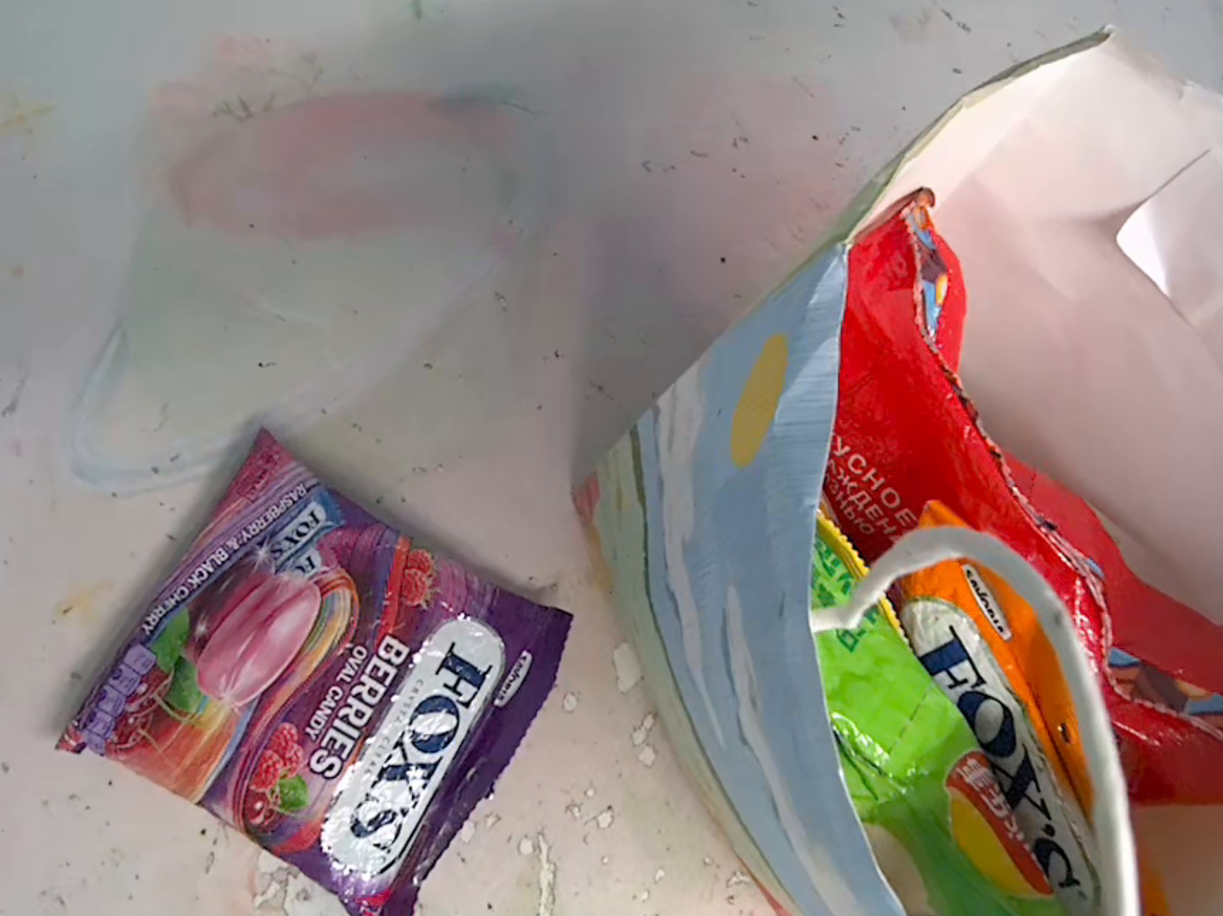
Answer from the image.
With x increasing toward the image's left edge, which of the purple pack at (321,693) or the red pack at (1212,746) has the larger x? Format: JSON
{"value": "the purple pack"}

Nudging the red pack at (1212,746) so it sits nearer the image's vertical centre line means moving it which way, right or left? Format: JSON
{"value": "left"}

